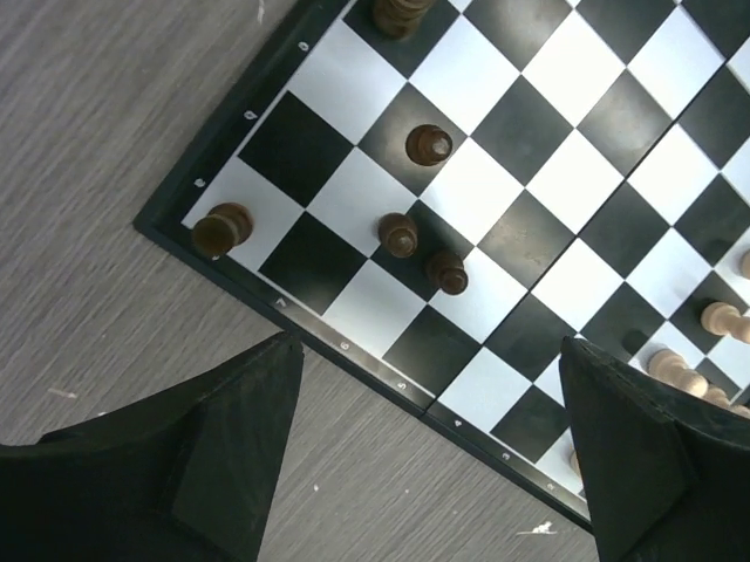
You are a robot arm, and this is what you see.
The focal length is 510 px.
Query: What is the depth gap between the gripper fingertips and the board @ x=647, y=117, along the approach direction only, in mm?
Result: approx. 106 millimeters
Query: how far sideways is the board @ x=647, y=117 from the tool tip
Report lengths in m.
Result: right 0.091 meters
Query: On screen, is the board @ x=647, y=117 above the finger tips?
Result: yes
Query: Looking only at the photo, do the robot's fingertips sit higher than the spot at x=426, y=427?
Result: yes
